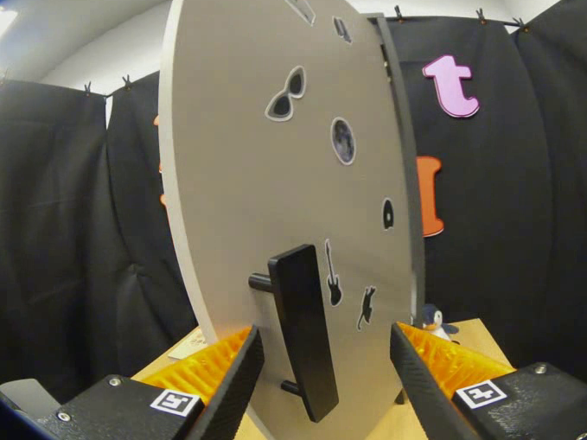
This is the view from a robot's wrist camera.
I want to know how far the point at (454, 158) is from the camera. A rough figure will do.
844 mm
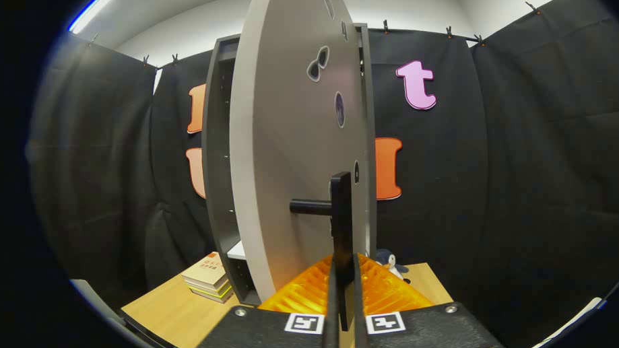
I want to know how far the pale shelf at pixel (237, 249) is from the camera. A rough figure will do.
517 mm
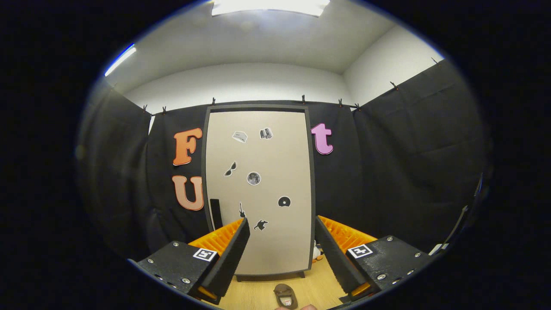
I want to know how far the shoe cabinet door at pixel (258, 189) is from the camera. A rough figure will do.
406 mm
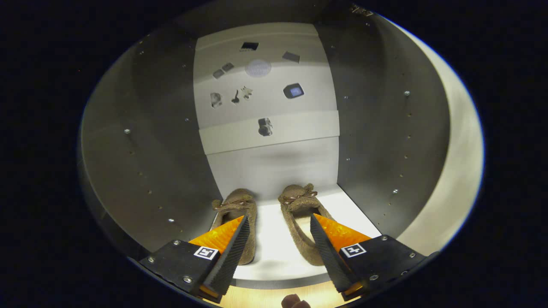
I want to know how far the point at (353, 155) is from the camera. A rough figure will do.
271 mm
